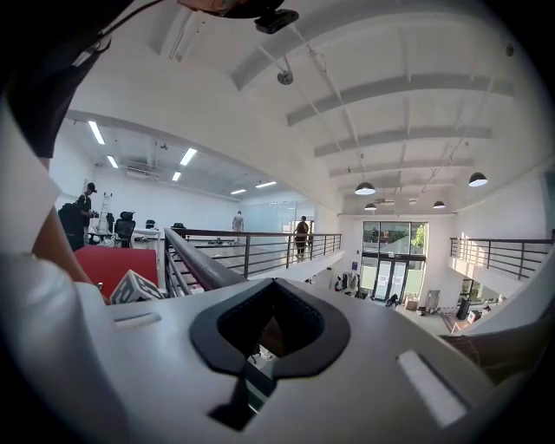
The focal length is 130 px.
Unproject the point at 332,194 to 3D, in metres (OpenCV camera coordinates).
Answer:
(2.228, -0.977, 5.121)

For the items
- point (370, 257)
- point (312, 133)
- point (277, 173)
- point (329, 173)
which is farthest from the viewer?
point (370, 257)

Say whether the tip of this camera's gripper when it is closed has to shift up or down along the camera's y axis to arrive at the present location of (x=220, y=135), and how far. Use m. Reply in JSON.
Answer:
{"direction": "up", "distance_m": 1.242}

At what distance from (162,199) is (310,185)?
6.051 meters

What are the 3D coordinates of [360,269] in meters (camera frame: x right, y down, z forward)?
(4.049, 2.525, 5.625)

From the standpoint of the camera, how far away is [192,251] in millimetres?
398

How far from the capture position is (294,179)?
3.045 m

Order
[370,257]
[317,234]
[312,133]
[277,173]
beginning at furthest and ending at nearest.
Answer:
[370,257] → [317,234] → [312,133] → [277,173]

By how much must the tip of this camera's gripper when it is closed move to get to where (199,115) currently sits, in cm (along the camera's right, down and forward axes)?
(-104.8, -143.1, 122.2)

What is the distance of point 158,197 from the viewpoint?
14.615 ft

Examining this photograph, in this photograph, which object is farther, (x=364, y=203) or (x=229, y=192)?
(x=229, y=192)

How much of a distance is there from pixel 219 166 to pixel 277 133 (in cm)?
330.7

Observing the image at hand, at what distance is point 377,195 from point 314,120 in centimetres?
483.8

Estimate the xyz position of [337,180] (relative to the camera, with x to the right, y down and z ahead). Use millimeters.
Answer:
(2518, -1597, 5171)

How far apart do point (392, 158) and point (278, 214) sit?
4758 millimetres

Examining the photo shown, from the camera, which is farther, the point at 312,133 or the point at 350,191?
the point at 350,191

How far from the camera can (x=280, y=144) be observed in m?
2.614

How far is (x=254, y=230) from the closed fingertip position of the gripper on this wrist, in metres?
6.458

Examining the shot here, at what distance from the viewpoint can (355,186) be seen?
5244 millimetres

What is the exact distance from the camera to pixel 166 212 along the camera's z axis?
476.2 centimetres

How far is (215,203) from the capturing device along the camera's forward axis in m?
6.429

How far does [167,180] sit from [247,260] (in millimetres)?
5532

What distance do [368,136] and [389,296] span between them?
6903 mm

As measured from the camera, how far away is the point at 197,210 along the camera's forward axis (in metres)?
5.795

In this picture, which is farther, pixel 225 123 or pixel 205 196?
pixel 205 196

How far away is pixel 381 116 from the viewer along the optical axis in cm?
195.6

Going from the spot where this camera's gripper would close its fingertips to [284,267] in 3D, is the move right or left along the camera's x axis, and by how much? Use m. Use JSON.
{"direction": "right", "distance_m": 0.162}
